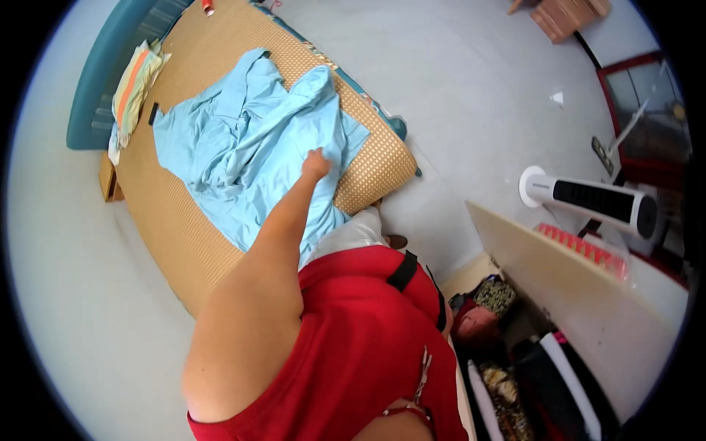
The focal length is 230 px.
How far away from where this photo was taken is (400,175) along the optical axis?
0.87 m

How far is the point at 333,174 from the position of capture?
782mm

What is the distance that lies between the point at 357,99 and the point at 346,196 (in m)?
0.38

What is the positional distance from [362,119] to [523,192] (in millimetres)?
1093

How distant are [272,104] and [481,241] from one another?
1341 millimetres

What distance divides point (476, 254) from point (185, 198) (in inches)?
69.17

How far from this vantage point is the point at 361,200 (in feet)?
2.95

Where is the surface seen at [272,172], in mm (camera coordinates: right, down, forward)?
(-300, -177, 789)

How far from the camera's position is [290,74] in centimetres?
78.0

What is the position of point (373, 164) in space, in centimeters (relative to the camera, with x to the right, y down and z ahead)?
(7.7, -20.6, 81.2)

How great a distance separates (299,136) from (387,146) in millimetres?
319

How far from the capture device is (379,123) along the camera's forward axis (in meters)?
0.78

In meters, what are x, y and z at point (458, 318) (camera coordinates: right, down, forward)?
(0.631, 0.598, 1.169)

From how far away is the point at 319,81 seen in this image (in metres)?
0.66

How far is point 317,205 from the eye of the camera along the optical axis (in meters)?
0.82

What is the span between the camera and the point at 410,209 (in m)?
1.33

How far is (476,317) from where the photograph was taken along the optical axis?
109.1 centimetres
